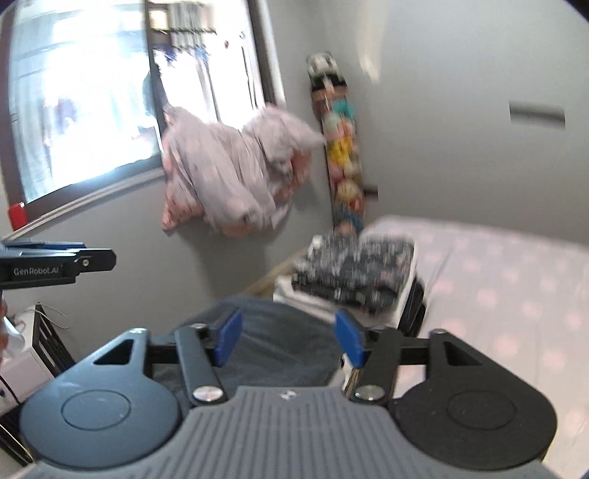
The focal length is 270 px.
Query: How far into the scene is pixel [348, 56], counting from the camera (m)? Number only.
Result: 1.80
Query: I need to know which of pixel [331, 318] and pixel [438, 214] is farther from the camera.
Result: pixel [438, 214]
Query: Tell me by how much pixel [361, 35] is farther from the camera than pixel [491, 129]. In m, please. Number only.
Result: 0.29
